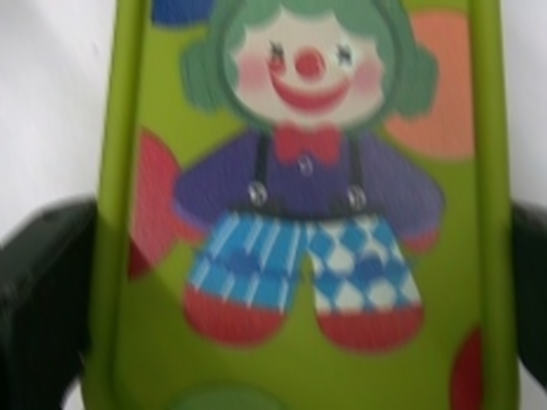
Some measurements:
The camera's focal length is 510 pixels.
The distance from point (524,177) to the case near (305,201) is 3.2 in.
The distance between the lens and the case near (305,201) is 3.2 in.
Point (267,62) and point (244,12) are 0.4 in apart.
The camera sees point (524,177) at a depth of 5.4 in.
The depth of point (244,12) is 3.4 in.
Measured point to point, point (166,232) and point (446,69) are 2.1 in apart.
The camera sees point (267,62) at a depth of 3.4 in.
